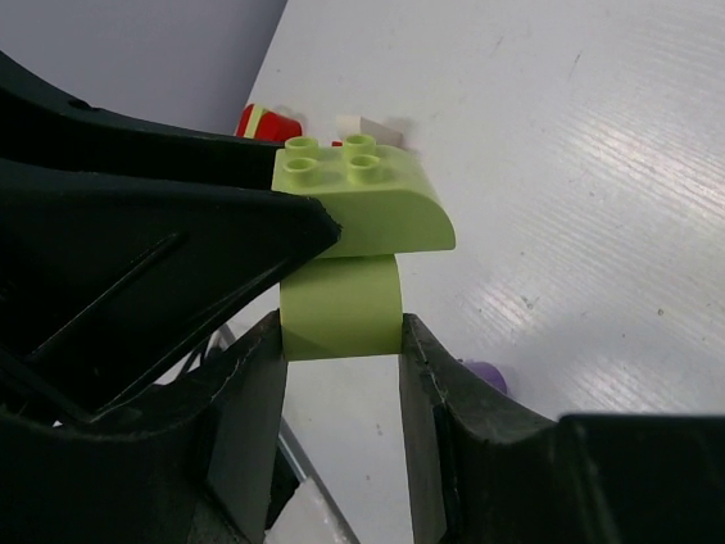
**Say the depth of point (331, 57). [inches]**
Approximately 19.3 in.

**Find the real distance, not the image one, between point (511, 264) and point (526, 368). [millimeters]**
Approximately 67 mm.

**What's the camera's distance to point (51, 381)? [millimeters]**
Approximately 123 mm.

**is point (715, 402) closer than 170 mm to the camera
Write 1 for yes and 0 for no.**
0

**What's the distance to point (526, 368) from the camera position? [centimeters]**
Approximately 31.5 cm.

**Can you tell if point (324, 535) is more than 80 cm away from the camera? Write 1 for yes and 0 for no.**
0

